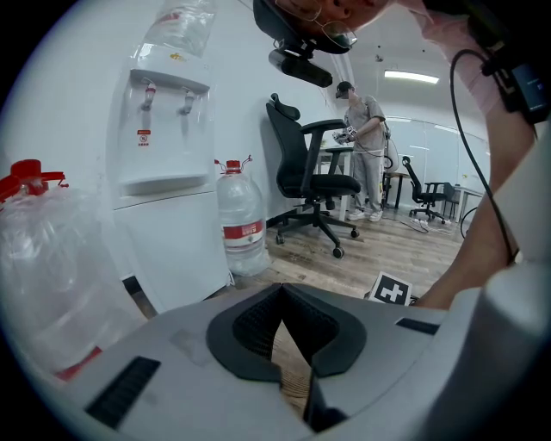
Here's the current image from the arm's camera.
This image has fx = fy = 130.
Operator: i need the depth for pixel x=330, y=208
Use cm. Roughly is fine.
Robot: 89
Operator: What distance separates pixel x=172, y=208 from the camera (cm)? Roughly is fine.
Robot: 28
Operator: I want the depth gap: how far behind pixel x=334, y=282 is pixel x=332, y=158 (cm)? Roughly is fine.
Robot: 50
